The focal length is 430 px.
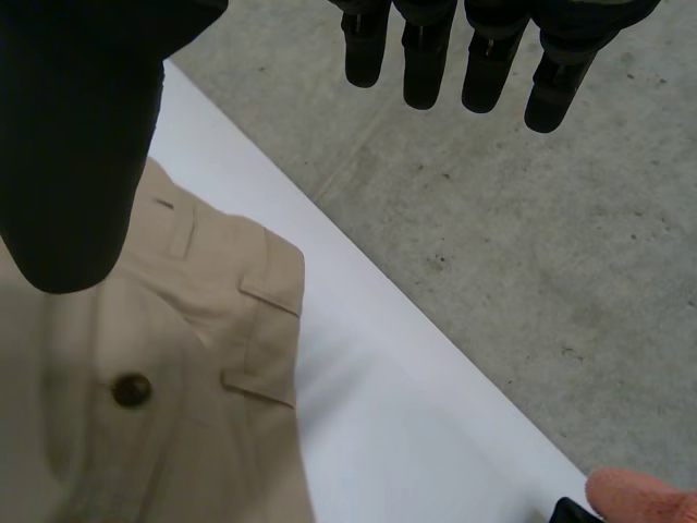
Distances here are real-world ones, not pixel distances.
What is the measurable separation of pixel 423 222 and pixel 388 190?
0.235 feet

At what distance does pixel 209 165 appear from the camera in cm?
56.5

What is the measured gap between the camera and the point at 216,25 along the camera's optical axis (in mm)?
728

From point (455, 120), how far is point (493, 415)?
38.9 cm

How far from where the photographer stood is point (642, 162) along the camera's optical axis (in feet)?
1.633

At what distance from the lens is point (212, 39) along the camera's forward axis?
0.736 meters

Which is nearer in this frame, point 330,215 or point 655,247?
point 655,247

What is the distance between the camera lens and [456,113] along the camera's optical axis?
582mm

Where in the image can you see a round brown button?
(132, 388)

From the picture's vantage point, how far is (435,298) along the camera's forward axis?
0.631 metres

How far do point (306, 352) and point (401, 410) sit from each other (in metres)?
0.110

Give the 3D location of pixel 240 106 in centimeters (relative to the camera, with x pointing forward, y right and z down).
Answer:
(73.3, -17.9, -26.0)

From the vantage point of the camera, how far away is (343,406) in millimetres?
371

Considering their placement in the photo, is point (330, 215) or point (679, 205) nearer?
point (679, 205)

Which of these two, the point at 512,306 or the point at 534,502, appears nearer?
the point at 534,502

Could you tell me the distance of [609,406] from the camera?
0.552 metres

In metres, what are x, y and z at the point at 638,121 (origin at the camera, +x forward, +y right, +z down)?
(0.493, 0.341, -0.158)

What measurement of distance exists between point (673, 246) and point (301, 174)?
1.686ft
